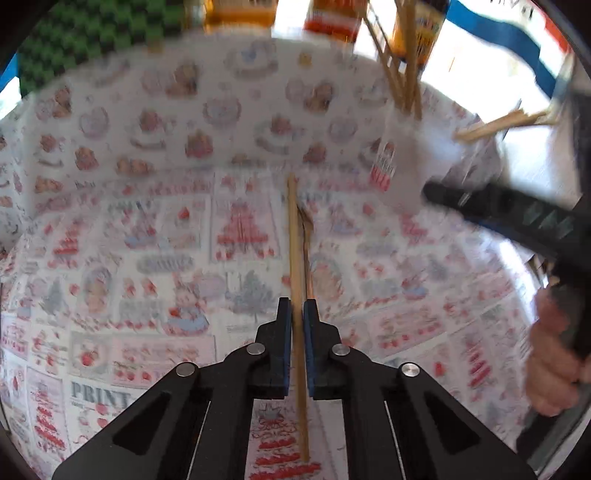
1. Camera-to-single wooden chopstick at (294, 236) range?
6.9 inches
2. Depth estimate for the printed desk cloth at (155, 236), please.
6.2 inches
3. Depth estimate for the surface at (138, 348), please.
4.1 inches
4. Distance between the single wooden chopstick at (294, 236) and the printed desk cloth at (155, 236) please
4.4 inches
5. hey which is further back, the surface at (221, 331) or the surface at (370, 196)
the surface at (370, 196)
6. Which of the surface at (238, 328) and the surface at (416, 214) is at the greater distance from the camera?
the surface at (416, 214)
7. Is the surface at (237, 266) at less than 10 inches from the camera? Yes or no?
yes
